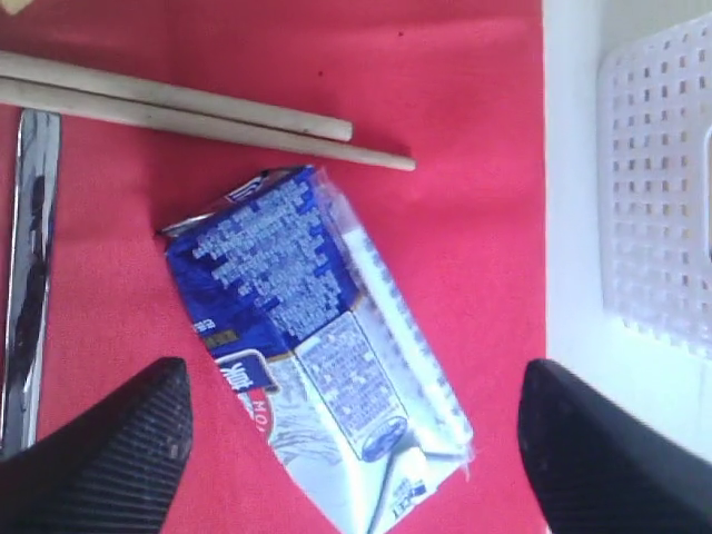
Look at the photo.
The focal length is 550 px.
The lateral and vertical move bringing the gripper in line with the white lattice basket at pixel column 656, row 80 is 11.6 cm to the right and 5.9 cm up.
The horizontal offset in the image from the tool tip to the red cloth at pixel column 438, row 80 is 3.0 cm to the right.
The fingertips would draw level with the white lattice basket after a forward move of 11.9 cm.
The axial distance from the jaws to the red cloth is 10.7 cm.
